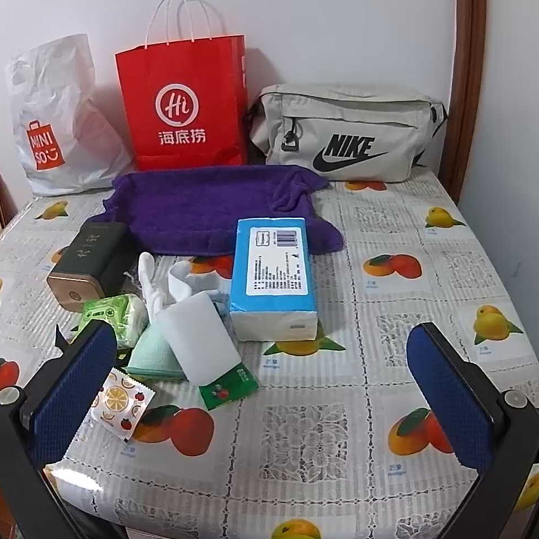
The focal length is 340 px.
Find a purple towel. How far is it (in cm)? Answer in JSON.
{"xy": [188, 211], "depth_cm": 57.6}
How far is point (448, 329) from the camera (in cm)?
35.3
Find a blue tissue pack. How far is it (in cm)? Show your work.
Pixel: (272, 284)
Edge pixels: (231, 279), (312, 279)
Size in the image = 312 - 231 = 81 px
Real size ≈ 8.7 cm
Distance from the camera = focal length × real size / size in the image = 340 × 8.7 / 81 = 36.5 cm
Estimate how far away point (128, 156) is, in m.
0.684
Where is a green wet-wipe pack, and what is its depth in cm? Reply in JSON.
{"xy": [234, 385], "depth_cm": 31.2}
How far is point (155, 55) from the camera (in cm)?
54.7
